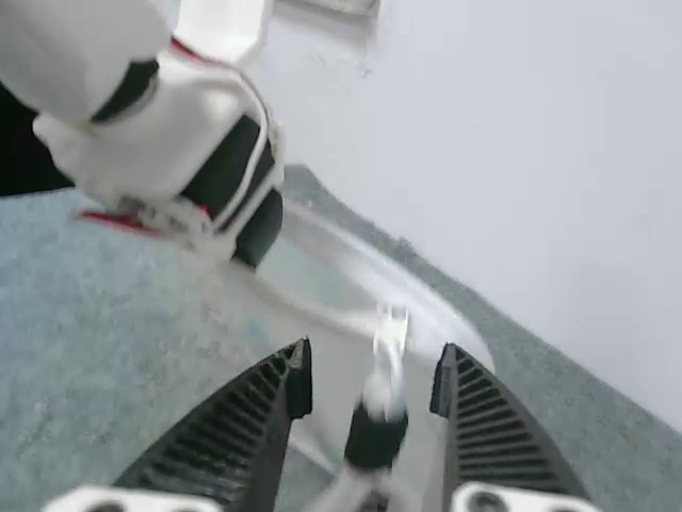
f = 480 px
Which is nearer in depth, the surface at <408, 83> or the surface at <512, 410>? -> The surface at <512, 410> is the nearer one.
delta depth the surface at <537, 289> vs the surface at <662, 15> (m)? -> The surface at <537, 289> is 0.116 meters farther back.
How far back from the lens is the surface at <635, 478> (m)? -> It's 0.356 meters away.
Length of the straight line joining the surface at <408, 83> and the surface at <537, 289> (m)? -> I'd say 0.269 meters.
Estimate the true distance between the surface at <662, 15> and the surface at <663, 397>. [m] -> My estimate is 0.305 meters.
Find the distance between the surface at <613, 205> and the camera. [m] -> It's roughly 0.412 meters from the lens.
Less than 0.7 meters from the camera: is that where the surface at <663, 397> is? Reply YES or NO. -> YES
